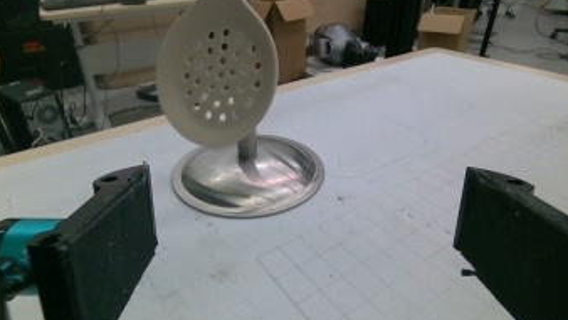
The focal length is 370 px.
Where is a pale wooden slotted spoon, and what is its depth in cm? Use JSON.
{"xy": [217, 63], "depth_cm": 26.8}
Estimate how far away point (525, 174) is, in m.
0.349
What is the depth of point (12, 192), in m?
0.346
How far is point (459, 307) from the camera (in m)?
0.226
